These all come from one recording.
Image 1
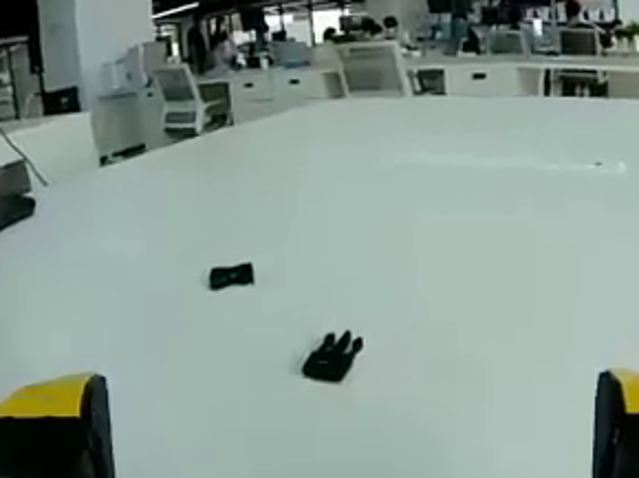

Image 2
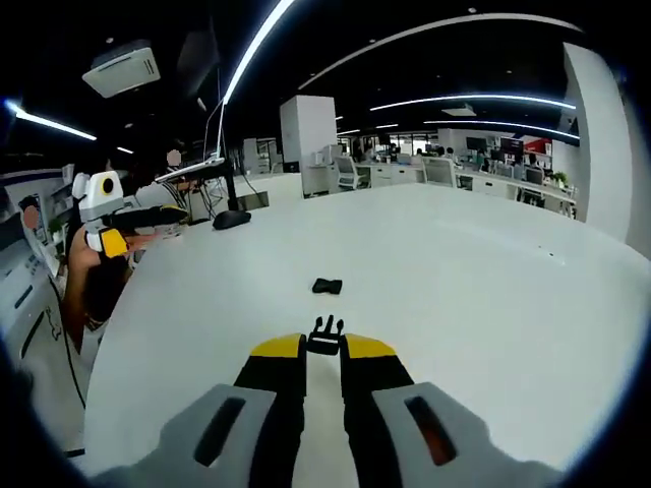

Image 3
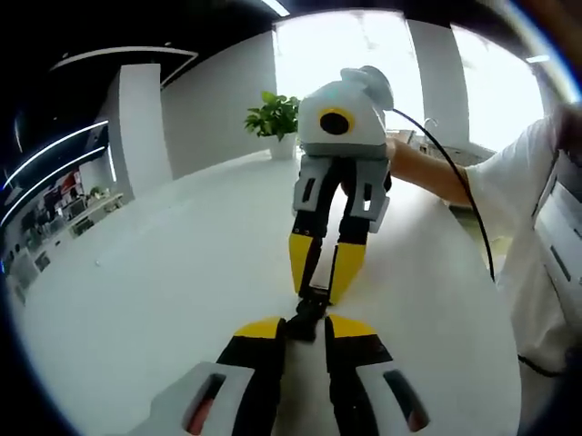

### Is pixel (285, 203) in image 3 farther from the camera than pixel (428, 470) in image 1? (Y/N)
Y

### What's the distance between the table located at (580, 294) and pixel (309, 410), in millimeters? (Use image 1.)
169 mm

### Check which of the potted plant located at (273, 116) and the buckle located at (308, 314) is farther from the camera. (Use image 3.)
the potted plant

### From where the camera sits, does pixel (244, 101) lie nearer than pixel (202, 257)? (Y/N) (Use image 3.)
N

